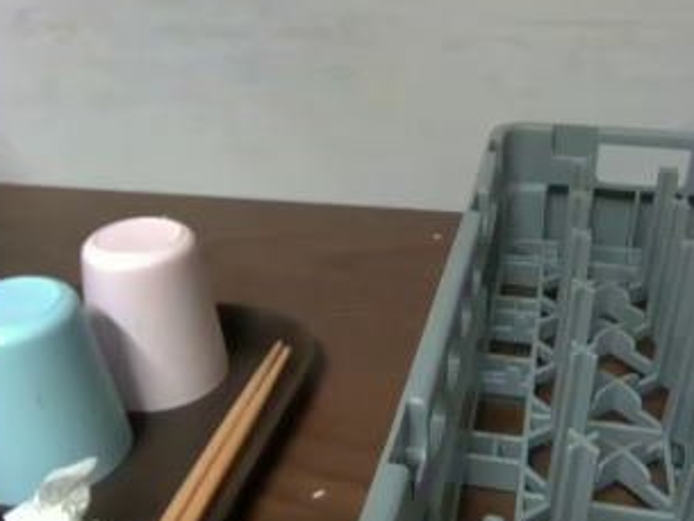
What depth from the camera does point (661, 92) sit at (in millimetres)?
544

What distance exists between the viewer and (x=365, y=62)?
585 mm

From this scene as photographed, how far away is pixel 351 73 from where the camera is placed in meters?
0.591

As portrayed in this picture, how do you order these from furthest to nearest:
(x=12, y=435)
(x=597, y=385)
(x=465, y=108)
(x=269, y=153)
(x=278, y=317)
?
1. (x=269, y=153)
2. (x=465, y=108)
3. (x=278, y=317)
4. (x=597, y=385)
5. (x=12, y=435)

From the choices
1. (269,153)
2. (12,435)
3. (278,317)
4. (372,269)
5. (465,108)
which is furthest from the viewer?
(269,153)

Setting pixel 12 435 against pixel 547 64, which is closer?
pixel 12 435

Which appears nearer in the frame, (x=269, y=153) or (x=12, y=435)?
(x=12, y=435)

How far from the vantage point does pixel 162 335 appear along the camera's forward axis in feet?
1.233

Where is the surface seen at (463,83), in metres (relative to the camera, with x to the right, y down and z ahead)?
(0.091, -0.137, 0.575)

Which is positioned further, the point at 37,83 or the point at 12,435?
the point at 37,83

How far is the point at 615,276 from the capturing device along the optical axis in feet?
1.571

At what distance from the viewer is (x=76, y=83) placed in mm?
648

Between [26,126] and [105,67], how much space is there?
102mm

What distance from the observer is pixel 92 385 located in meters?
0.338

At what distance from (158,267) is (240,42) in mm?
293

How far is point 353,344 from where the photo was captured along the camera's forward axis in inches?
17.46

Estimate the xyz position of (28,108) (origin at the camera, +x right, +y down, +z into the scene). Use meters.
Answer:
(-0.275, -0.131, 0.668)

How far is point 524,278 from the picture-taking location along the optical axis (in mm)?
476

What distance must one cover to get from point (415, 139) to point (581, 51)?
14.4 cm

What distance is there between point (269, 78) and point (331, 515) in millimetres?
390

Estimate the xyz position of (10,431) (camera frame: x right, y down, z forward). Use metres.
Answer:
(-0.144, 0.073, 0.321)

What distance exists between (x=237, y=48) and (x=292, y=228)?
0.149 m

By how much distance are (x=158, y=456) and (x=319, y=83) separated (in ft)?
1.136
